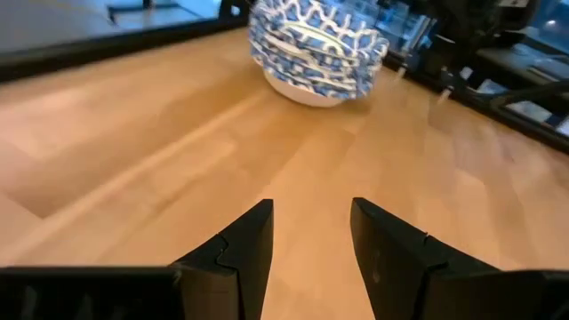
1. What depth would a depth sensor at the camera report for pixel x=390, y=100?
52.5 cm
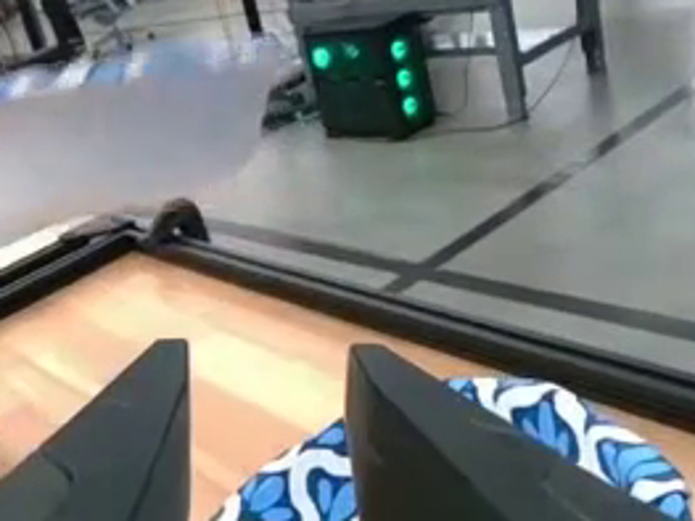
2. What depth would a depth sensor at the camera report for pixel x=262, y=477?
34.8 cm
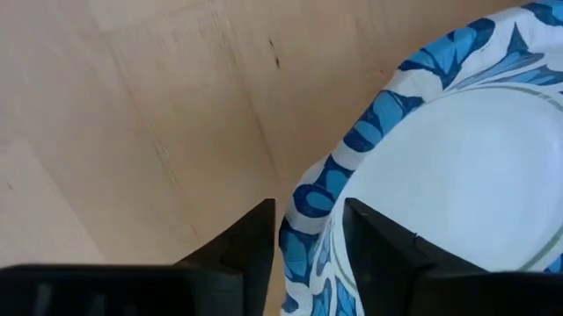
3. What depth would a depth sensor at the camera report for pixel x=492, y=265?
16.1 cm
